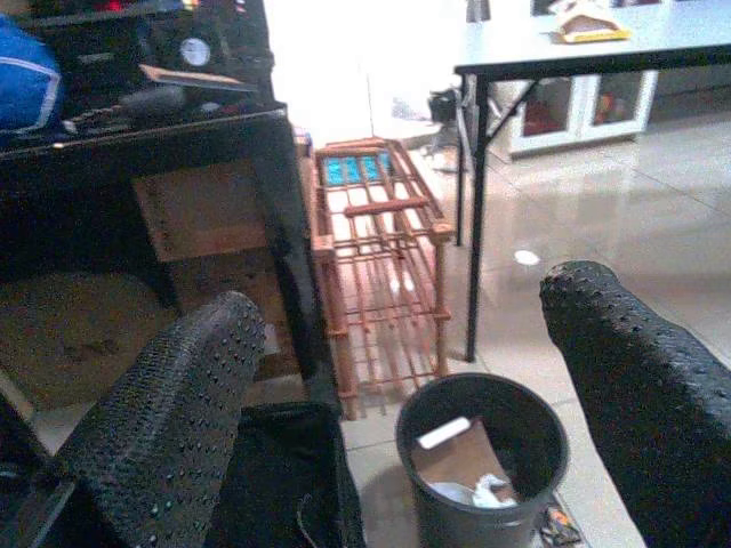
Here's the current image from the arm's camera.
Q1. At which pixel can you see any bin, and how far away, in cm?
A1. (481, 460), 73.7 cm

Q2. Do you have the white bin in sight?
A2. No.

